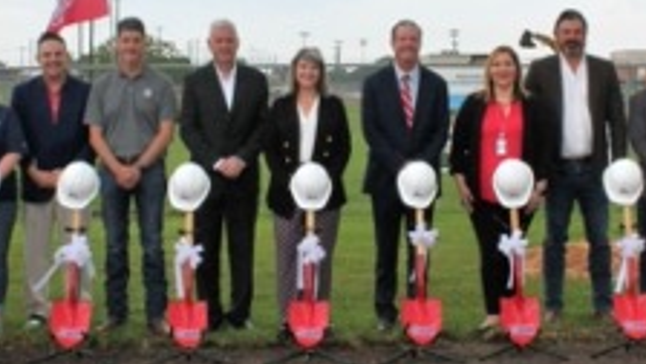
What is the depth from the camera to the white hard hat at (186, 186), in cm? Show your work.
Edges: (189, 161), (189, 212)
Actual size across the view ≈ 29.7 cm
Apparent size = 212 − 161 = 51 px
Focal length ≈ 1160 px
Depth = focal length × actual size ÷ apparent size = 1160 × 29.7 ÷ 51 = 675.5 cm
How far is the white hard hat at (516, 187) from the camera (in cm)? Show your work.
Edges: (512, 158), (512, 209)
Actual size across the view ≈ 29.7 cm
Apparent size = 209 − 158 = 51 px
Depth = focal length × actual size ÷ apparent size = 1160 × 29.7 ÷ 51 = 675.5 cm
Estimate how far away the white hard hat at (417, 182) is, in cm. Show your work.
Edges: (417, 160), (417, 210)
Actual size across the view ≈ 29.4 cm
Apparent size = 210 − 160 = 50 px
Depth = focal length × actual size ÷ apparent size = 1160 × 29.4 ÷ 50 = 682.1 cm
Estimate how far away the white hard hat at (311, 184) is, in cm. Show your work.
Edges: (311, 161), (311, 212)
Actual size across the view ≈ 29.7 cm
Apparent size = 212 − 161 = 51 px
Depth = focal length × actual size ÷ apparent size = 1160 × 29.7 ÷ 51 = 675.5 cm
